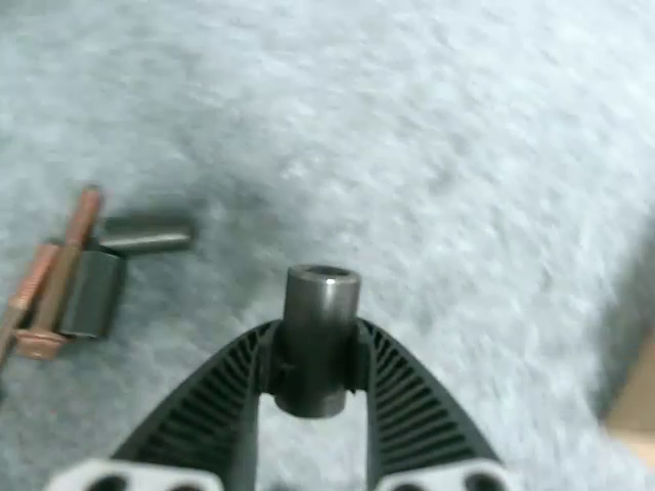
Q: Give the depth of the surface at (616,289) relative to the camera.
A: 22.6 cm, roughly.
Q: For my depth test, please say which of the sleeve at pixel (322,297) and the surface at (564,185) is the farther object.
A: The surface at (564,185) is the more distant one.
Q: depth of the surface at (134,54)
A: Maybe 23.1 cm.
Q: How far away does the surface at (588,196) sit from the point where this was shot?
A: Somewhere near 24.1 cm.
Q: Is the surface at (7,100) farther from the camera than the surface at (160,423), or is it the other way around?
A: The surface at (7,100) lies farther out.
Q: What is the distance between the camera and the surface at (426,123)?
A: The camera is 24.1 cm from the surface at (426,123).
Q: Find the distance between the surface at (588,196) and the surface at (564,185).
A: Estimated: 1.4 cm.
